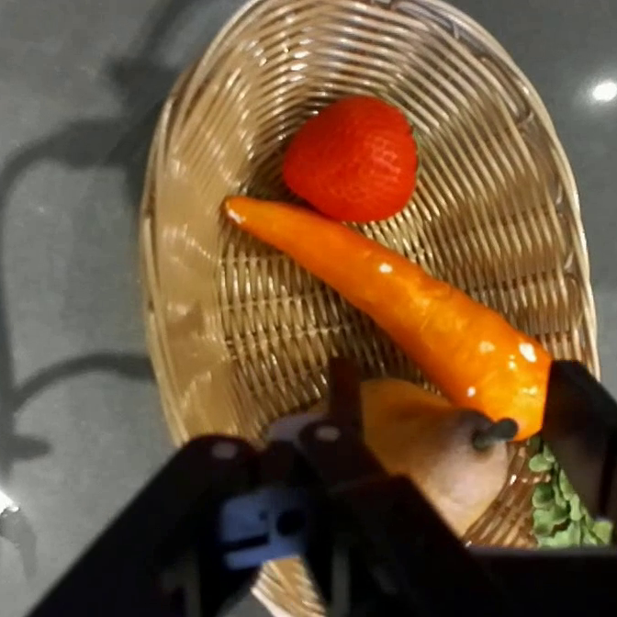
Not the length, the width: how wide is the strawberry at (350,160)?
[a] 4.6 centimetres [b] 9.1 centimetres [c] 17.8 centimetres [d] 35.0 centimetres
=> [a] 4.6 centimetres
Which is further into the scene, the pear at (438,444) or the wicker basket at (186,311)?
[a] the wicker basket [b] the pear
=> [a] the wicker basket
the depth at the carrot at (405,306)?
[a] 11.2 centimetres [b] 5.2 centimetres [c] 24.0 centimetres [d] 51.4 centimetres
=> [c] 24.0 centimetres
